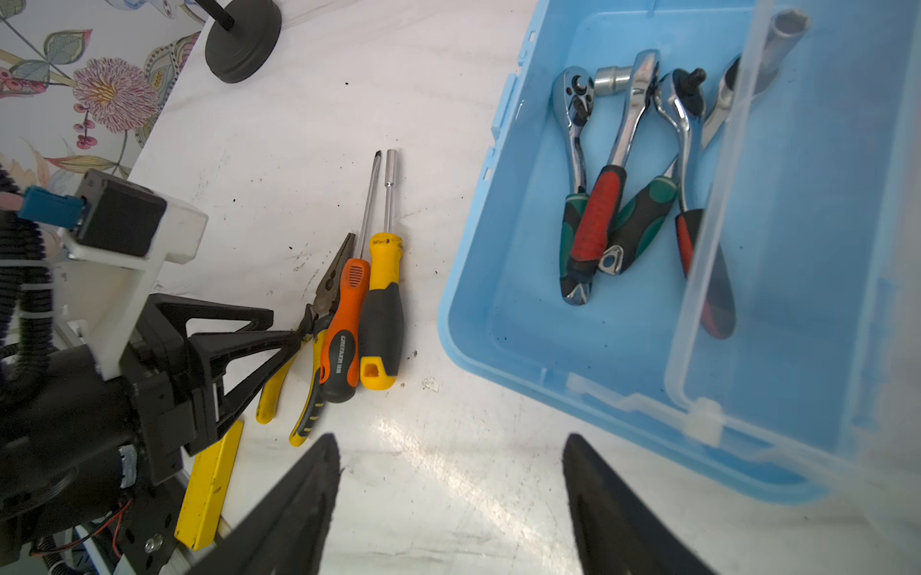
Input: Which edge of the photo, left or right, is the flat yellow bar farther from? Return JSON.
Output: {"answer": "right"}
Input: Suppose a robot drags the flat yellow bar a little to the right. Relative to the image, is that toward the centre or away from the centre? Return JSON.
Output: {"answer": "toward the centre"}
